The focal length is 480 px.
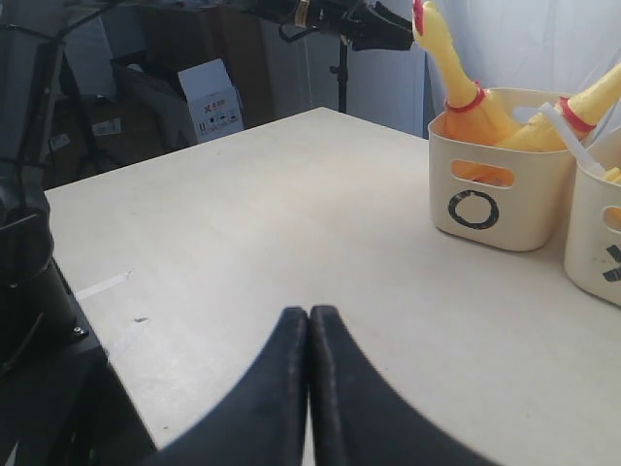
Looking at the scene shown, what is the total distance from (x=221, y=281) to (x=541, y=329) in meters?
0.372

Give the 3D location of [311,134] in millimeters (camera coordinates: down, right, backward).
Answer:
(-173, 6, -1049)

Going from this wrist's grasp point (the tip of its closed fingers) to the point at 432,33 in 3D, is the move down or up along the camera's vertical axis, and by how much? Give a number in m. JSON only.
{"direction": "up", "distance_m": 0.233}

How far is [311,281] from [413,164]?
37.5cm

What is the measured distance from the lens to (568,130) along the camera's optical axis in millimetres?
517

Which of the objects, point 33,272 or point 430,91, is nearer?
point 33,272

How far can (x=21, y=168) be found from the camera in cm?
44.4

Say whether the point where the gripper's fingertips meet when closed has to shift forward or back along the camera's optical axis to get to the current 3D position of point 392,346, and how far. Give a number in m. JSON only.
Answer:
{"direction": "forward", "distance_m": 0.372}

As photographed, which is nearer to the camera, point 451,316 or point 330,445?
point 330,445

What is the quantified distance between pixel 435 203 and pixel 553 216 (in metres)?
0.146

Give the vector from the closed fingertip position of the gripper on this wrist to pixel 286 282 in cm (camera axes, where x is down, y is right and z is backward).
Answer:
(5.6, -2.8, -47.8)

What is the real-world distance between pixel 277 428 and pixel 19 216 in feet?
1.483

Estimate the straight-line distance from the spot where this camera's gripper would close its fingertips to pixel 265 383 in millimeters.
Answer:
40

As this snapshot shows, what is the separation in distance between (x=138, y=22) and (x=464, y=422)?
230.1cm

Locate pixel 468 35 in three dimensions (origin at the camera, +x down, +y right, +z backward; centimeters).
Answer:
(-38.7, 34.6, -105.0)

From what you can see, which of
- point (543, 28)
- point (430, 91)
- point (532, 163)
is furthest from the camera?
point (430, 91)

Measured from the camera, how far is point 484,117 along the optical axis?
0.605 m

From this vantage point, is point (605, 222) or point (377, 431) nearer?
point (377, 431)

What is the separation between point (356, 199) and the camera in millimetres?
773

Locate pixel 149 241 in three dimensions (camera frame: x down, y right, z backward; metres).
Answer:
(0.042, -0.237, -0.713)

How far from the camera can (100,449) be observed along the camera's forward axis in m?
0.427

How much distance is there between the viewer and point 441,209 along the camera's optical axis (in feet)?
2.154

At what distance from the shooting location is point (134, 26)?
87.60 inches

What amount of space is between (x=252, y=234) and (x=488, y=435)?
41.3 centimetres

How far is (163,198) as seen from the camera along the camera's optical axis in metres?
0.835

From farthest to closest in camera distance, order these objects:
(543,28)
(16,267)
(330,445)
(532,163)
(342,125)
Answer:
(342,125) > (543,28) > (532,163) > (16,267) > (330,445)

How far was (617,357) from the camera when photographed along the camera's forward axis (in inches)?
18.00
